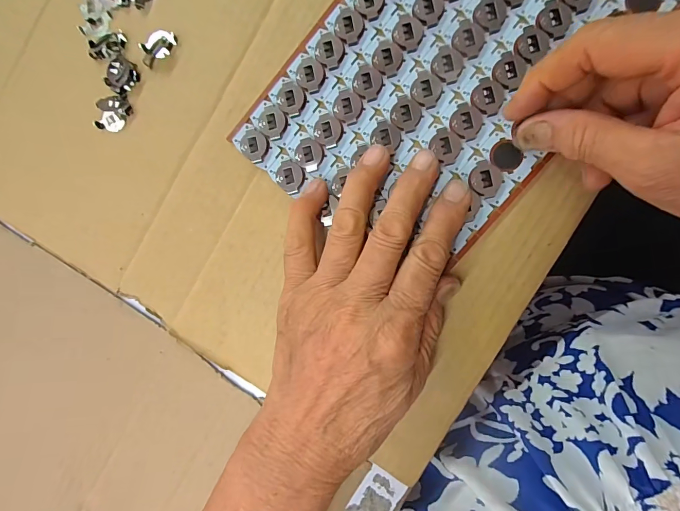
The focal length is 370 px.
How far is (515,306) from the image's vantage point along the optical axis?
0.705 feet

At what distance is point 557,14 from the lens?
0.668 ft

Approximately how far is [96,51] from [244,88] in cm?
10.5

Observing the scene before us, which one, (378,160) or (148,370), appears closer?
(378,160)

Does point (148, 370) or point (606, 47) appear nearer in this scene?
point (606, 47)

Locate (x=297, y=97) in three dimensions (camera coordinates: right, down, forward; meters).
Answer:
(-0.026, -0.096, 0.223)

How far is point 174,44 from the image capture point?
0.239 meters

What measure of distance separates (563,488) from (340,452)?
0.366 feet

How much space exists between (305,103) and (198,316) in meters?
0.150

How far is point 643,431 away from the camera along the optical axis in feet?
0.600

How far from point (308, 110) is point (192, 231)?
10.5 cm

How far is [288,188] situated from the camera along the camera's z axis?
225mm

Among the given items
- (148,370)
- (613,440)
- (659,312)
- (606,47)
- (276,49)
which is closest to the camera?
(606,47)

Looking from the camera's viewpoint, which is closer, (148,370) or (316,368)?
(316,368)

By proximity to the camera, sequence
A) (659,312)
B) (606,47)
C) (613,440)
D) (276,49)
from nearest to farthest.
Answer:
(606,47)
(613,440)
(276,49)
(659,312)

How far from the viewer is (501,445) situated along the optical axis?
0.217 metres

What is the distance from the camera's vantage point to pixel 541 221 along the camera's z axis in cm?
21.1

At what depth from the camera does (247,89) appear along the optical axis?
9.14 inches

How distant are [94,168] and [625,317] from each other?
1.388 ft

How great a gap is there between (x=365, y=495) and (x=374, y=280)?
144 mm

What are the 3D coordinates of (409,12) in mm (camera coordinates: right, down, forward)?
(41, -143, 216)

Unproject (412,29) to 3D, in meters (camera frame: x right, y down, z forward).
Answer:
(0.042, -0.131, 0.213)

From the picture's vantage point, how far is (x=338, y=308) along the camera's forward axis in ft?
0.591
